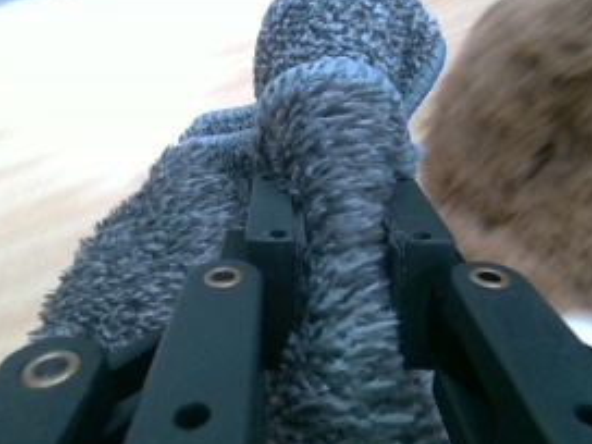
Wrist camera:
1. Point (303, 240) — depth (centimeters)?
9.2
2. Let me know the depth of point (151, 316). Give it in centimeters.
10.6
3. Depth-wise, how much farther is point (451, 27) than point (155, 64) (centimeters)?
6.8
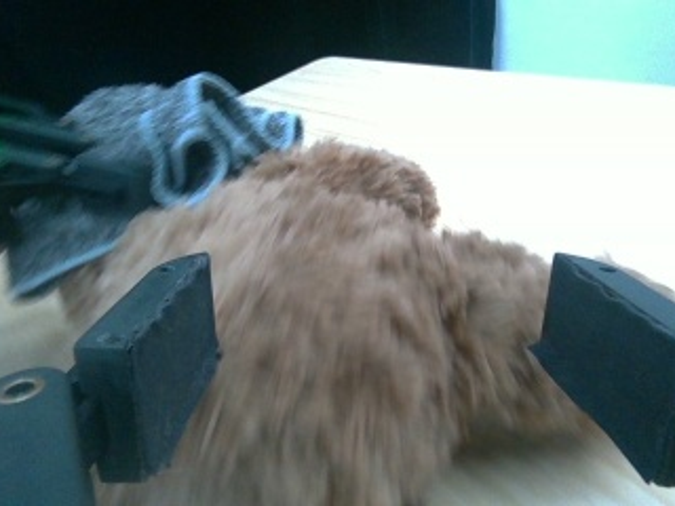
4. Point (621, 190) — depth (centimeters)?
31.2
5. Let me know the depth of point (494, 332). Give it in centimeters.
15.6
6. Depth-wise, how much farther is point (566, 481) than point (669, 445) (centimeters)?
10.9
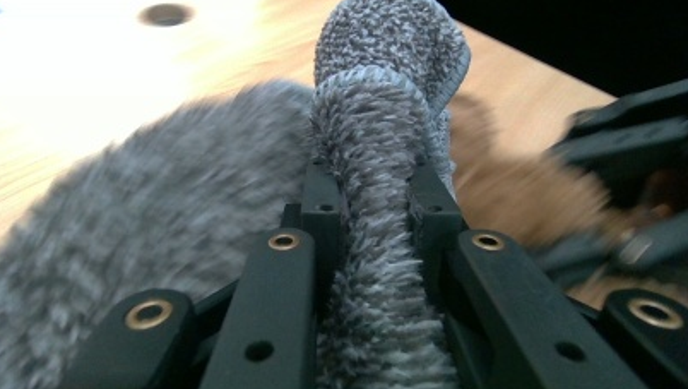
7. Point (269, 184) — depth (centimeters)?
11.3
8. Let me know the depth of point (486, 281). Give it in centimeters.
6.5
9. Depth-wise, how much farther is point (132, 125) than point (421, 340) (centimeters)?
19.8
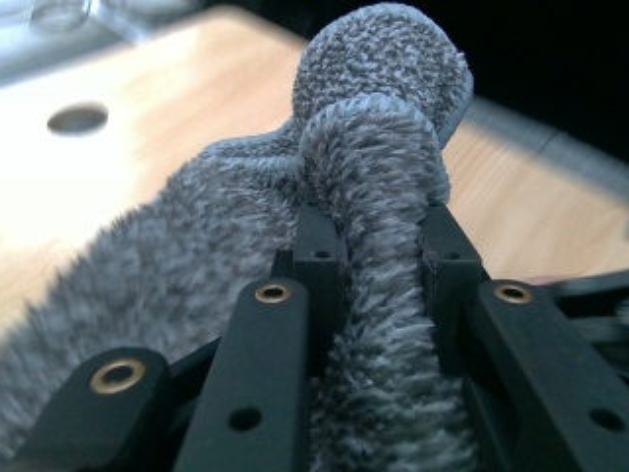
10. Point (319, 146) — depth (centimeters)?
11.1
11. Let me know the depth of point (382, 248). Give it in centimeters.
9.3
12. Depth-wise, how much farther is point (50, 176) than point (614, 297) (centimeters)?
19.1
